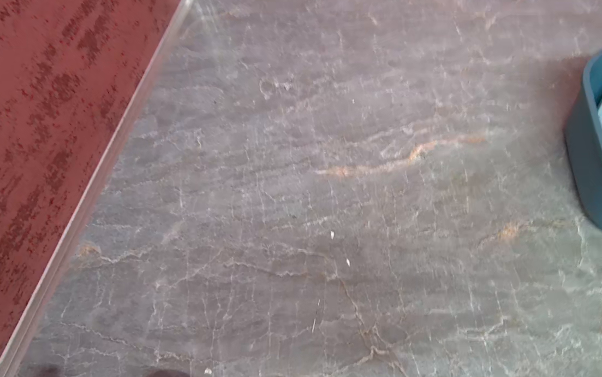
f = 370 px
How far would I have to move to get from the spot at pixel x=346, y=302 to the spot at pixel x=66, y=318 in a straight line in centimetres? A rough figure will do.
Just about 24 cm.
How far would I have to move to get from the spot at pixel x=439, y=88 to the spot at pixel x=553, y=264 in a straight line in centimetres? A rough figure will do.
Just about 21 cm.
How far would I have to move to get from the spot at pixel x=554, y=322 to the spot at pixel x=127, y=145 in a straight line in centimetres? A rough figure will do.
Just about 44 cm.
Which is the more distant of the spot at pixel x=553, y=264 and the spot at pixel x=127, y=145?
I'd go with the spot at pixel x=127, y=145.
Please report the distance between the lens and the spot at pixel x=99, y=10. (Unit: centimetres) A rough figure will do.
Around 48 cm.
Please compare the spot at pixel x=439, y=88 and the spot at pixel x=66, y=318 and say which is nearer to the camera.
Pretty sure it's the spot at pixel x=66, y=318.
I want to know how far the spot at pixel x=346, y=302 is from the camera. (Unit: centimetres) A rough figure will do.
About 30 cm.
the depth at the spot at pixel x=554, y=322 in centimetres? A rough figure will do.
I'd say 25 cm.
